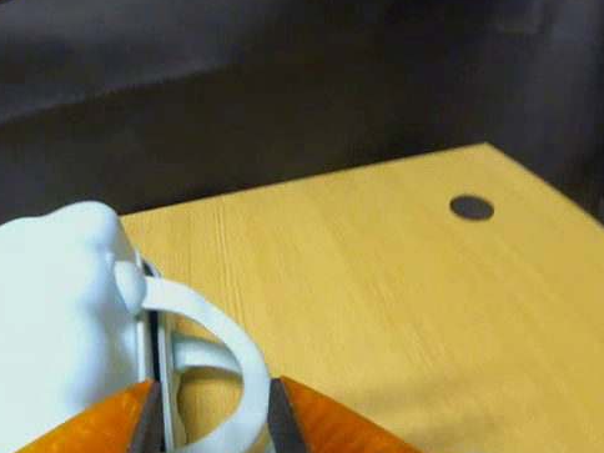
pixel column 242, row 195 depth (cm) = 46.7
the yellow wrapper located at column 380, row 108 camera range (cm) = not in this picture
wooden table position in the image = column 451, row 325
